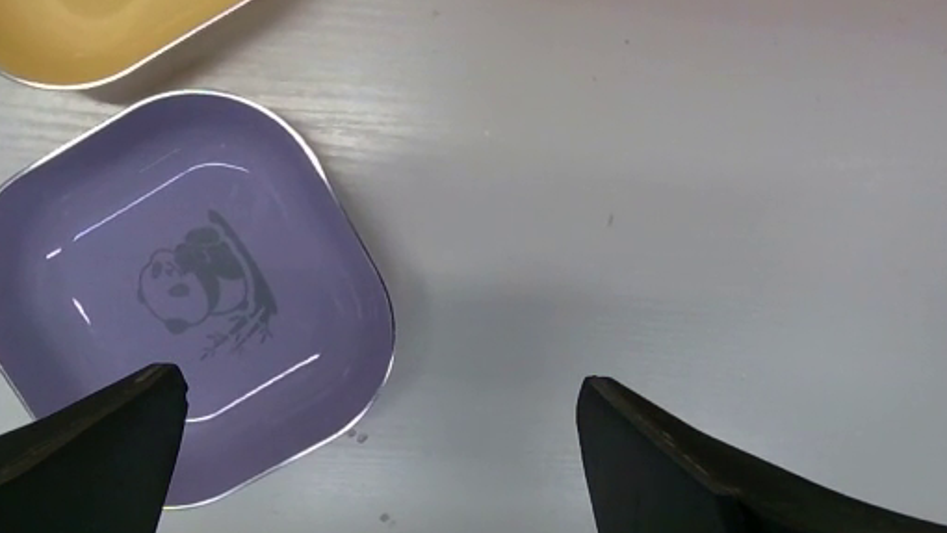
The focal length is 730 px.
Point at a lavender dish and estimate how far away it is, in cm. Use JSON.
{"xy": [186, 236], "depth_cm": 30.0}
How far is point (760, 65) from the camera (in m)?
0.300
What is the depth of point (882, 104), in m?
0.305
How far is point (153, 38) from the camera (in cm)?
27.3
